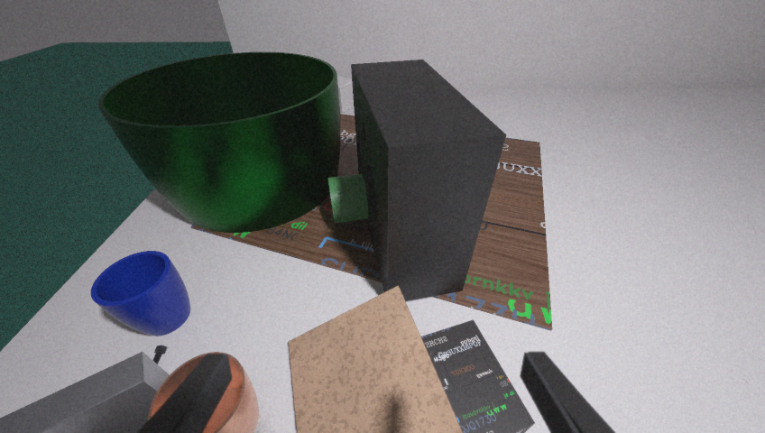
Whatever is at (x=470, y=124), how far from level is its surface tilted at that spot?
about 0 deg
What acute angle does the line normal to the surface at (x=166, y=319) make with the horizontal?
about 9 deg
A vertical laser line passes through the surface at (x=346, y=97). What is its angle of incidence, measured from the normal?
about 90 deg
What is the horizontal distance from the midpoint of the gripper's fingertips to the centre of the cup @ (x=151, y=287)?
about 23.2 cm
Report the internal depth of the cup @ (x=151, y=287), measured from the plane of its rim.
about 5.8 cm
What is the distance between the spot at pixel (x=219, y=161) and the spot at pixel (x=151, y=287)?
about 12.2 cm
